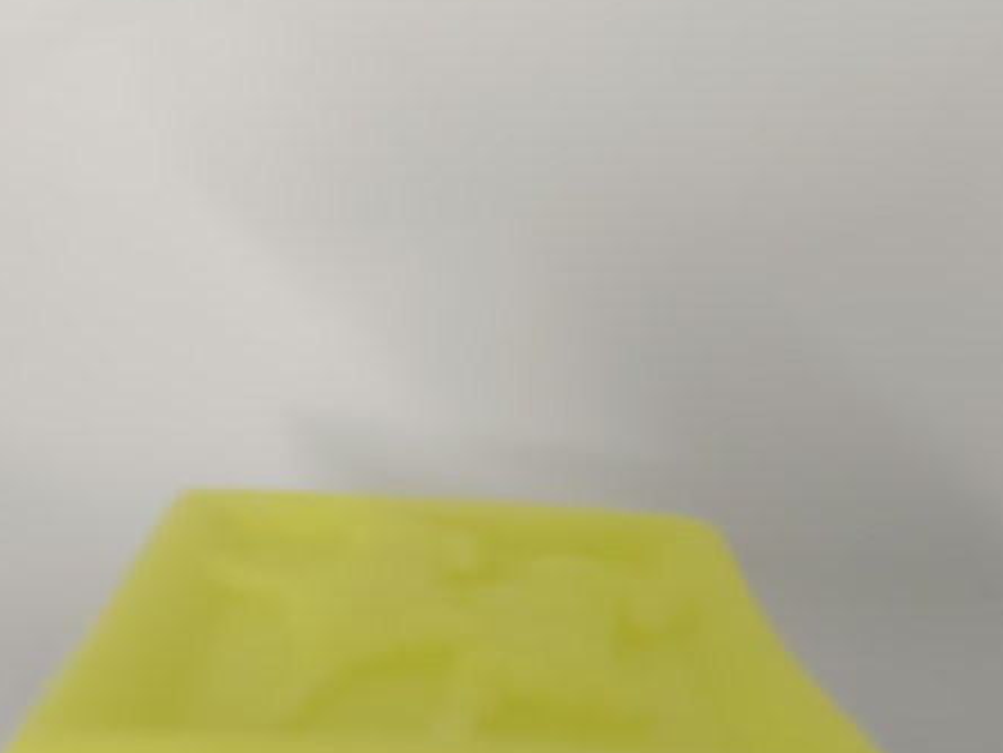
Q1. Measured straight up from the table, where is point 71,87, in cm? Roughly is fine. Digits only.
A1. 0

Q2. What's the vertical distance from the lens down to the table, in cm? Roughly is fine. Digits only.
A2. 15

